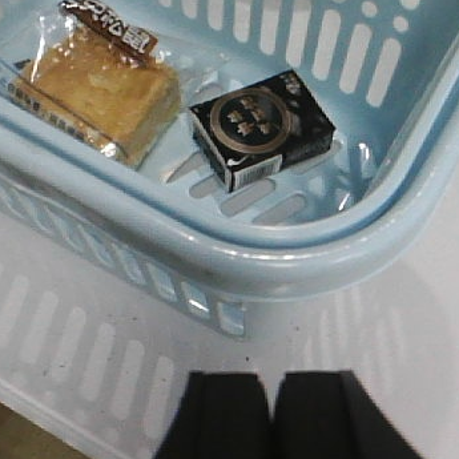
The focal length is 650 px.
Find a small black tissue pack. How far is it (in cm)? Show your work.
Position in the image: (261, 128)
Opposite edges: (203, 152), (318, 106)
Apparent span = √((318 − 203)² + (152 − 106)²) = 124 px
Actual span ≈ 7.8 cm
Distance from the camera = focal length × actual span ÷ apparent span = 650 × 7.8 ÷ 124 = 40.9 cm
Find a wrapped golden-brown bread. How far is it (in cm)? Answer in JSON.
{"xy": [99, 91], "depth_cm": 37.4}
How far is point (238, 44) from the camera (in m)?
0.433
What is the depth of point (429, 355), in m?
0.371
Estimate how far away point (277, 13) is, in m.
0.397
